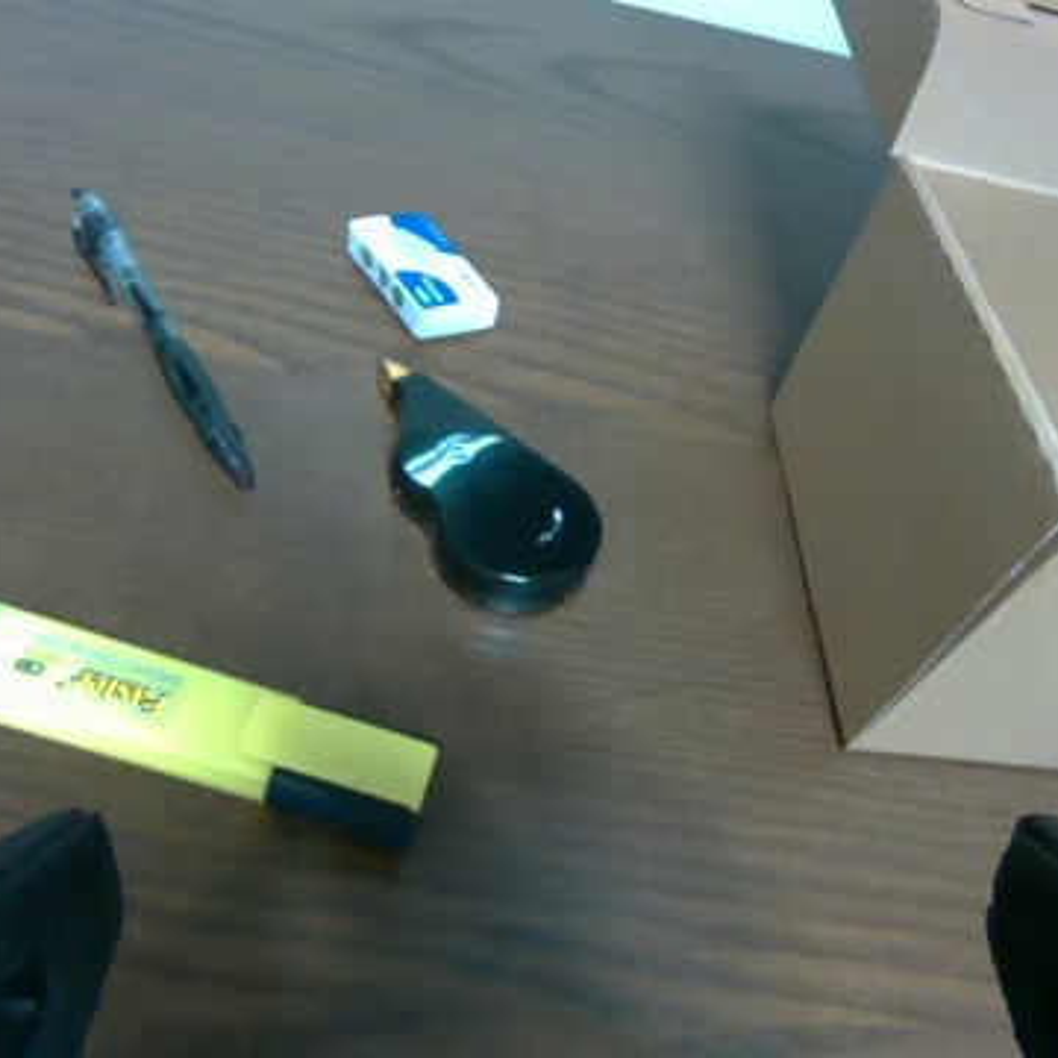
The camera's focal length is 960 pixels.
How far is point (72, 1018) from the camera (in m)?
0.09
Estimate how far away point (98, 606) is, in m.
0.23
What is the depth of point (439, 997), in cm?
19.7
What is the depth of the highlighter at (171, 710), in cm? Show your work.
True span ~ 2.3 cm
Edges: (154, 767), (185, 666)
Span in the image = sqrt((185 - 154)**2 + (767 - 666)**2) = 106 px
Depth = focal length * true span / span in the image = 960 * 2.3 / 106 = 20.8 cm
